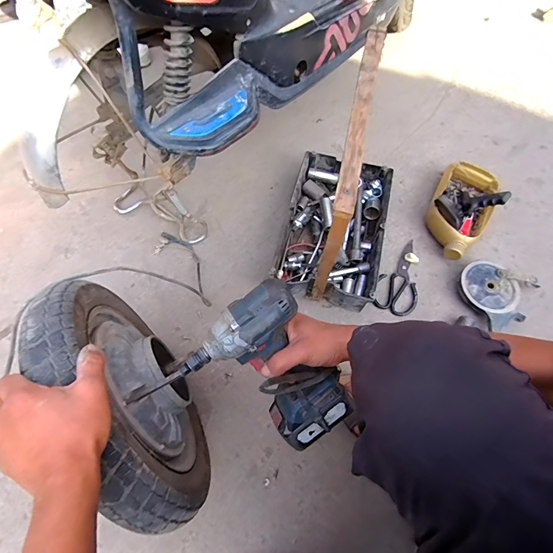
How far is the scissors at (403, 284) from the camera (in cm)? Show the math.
Opposite edges: (412, 240), (374, 306)
Real size across the view ≈ 17.5 cm
Apparent size = √((412 − 374)² + (306 − 240)²) = 76 px
Focal length ≈ 340 px
Depth = focal length × real size / apparent size = 340 × 17.5 / 76 = 78.3 cm
